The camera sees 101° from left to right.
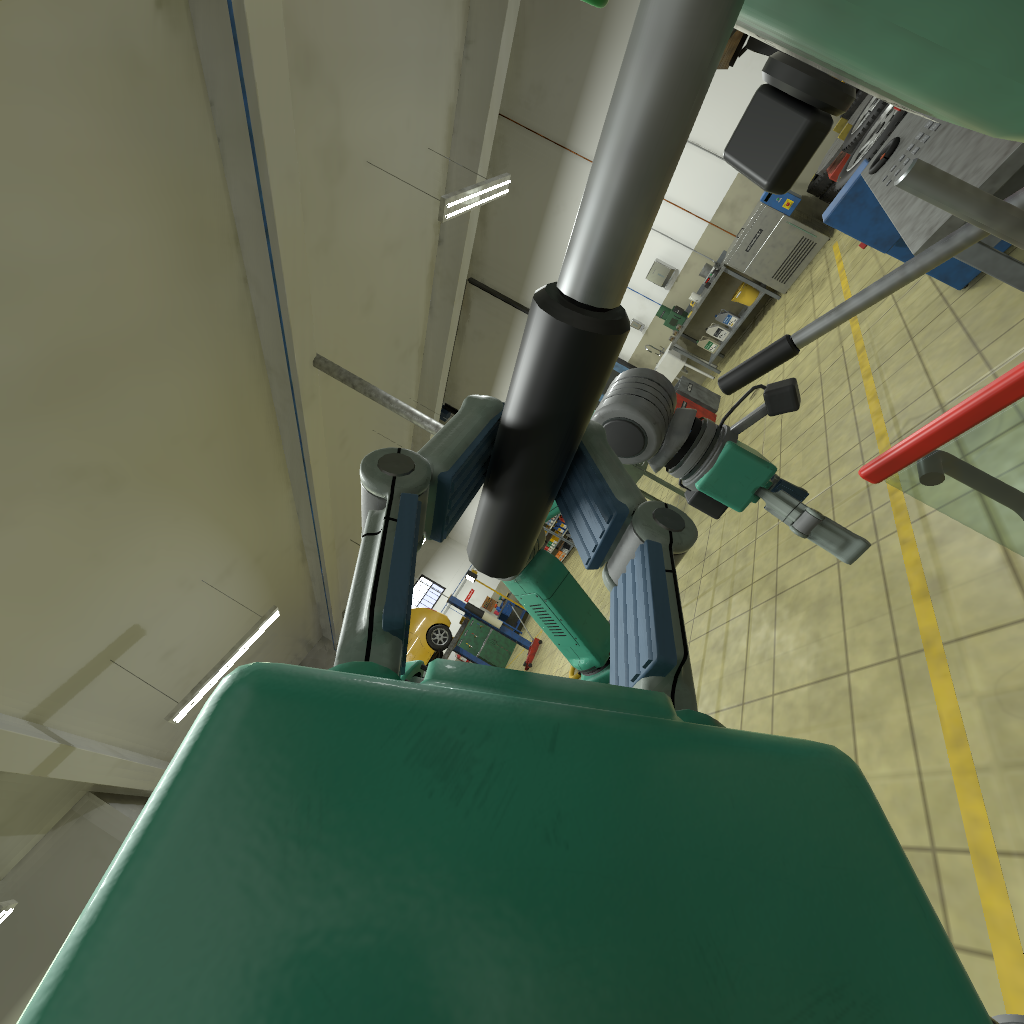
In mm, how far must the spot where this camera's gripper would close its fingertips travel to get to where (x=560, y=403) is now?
33

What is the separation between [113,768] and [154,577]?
259.3 cm

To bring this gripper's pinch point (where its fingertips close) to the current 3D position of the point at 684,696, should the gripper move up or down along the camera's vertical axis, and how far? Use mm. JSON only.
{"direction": "down", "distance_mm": 48}

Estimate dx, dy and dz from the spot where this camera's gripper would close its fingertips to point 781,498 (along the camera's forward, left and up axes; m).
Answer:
(0.252, -0.237, -0.005)

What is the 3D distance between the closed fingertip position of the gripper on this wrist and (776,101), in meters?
0.143

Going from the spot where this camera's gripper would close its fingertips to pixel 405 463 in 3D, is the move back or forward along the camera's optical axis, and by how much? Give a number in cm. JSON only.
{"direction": "back", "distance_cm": 3.5}

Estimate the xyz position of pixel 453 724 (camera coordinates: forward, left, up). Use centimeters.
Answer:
(4.1, 0.6, -2.1)

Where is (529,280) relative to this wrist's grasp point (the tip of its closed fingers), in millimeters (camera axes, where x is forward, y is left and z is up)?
(7424, -309, 4130)

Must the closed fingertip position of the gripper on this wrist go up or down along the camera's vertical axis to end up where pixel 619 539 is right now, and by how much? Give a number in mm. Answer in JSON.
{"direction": "down", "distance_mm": 24}

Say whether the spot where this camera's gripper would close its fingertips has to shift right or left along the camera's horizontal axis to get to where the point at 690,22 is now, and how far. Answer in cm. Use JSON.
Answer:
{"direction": "right", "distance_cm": 1.9}

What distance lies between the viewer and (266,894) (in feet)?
0.098

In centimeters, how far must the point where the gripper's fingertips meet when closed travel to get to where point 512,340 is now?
903.4

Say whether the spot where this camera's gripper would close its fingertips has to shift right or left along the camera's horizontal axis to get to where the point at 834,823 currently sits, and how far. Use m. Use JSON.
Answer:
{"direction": "right", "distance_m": 0.028}

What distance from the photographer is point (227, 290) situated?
3791mm

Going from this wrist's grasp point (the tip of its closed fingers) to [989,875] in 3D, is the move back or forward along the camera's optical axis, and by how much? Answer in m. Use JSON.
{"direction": "forward", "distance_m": 0.899}

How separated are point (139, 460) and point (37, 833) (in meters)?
5.313

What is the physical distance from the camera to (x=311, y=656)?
36.586 feet

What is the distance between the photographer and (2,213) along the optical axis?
2347 mm

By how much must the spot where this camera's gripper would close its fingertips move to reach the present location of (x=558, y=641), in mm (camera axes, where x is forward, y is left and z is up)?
(604, -76, -241)

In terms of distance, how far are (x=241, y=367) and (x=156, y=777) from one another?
6310 millimetres
